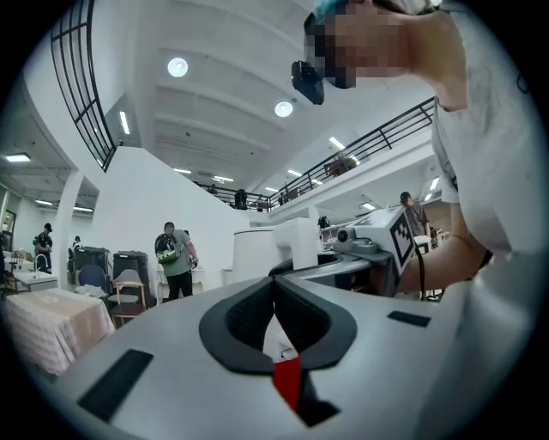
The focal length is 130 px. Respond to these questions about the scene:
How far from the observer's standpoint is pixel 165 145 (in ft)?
11.688

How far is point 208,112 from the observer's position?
302.3cm

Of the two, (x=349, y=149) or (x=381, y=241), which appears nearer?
(x=381, y=241)

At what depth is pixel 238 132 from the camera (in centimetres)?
395.9

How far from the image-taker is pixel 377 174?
7.767 ft

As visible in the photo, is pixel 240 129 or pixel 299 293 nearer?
pixel 299 293

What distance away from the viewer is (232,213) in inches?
120.25

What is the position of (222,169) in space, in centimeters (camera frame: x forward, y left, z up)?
(548.3, 232.9, 221.3)

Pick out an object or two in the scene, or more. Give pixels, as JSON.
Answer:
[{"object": "kettle", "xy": [256, 249]}]

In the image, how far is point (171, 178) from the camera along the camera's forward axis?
233.5 cm

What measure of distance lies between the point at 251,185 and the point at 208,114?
3623 millimetres

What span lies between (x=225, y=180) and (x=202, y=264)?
463.4 cm

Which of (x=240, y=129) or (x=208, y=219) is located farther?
(x=240, y=129)

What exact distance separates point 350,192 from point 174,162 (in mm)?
6535

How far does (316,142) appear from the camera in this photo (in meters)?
3.998

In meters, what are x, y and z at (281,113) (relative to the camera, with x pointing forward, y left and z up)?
(2.865, -0.215, 2.750)

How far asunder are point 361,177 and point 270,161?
3.618 m

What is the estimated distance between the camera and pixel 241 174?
593.5 cm
